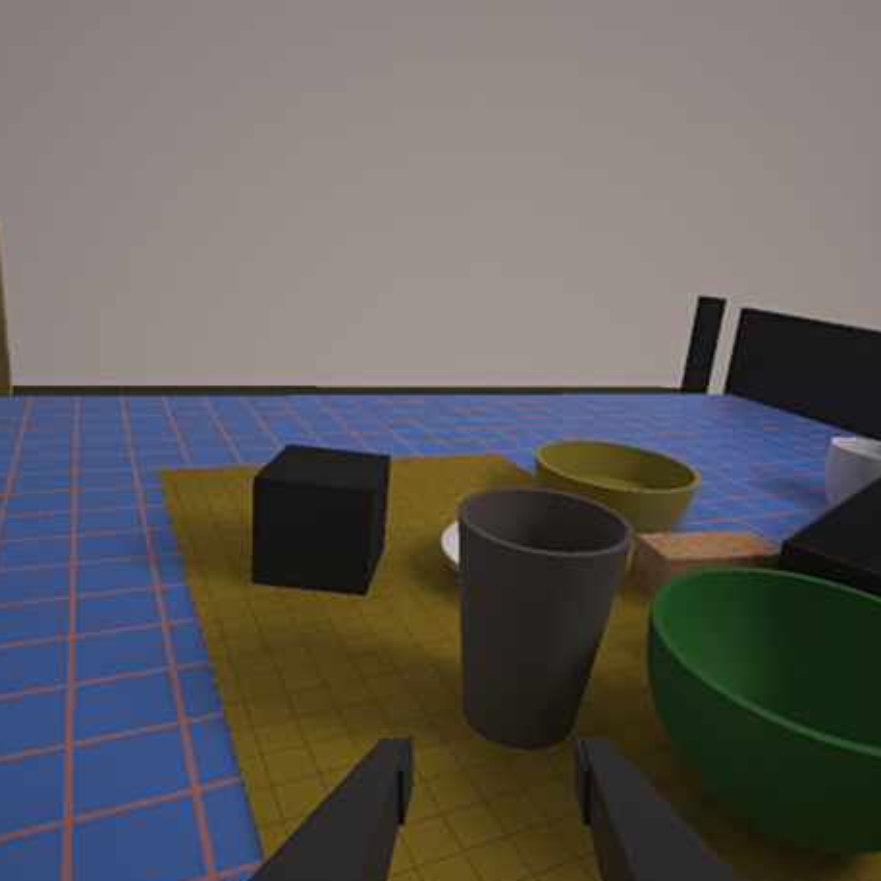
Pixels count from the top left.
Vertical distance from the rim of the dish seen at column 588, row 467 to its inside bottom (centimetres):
2.8
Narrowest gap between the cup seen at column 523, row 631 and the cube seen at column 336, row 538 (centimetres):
8.1
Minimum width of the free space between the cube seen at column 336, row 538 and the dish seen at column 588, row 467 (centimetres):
13.4
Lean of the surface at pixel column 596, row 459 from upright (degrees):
11
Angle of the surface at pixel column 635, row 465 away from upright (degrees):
11
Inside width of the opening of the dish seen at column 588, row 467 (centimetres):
11.5
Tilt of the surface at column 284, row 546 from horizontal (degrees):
90
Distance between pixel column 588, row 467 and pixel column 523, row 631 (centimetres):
35.2
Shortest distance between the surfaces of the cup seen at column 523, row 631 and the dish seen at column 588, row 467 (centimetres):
18.3
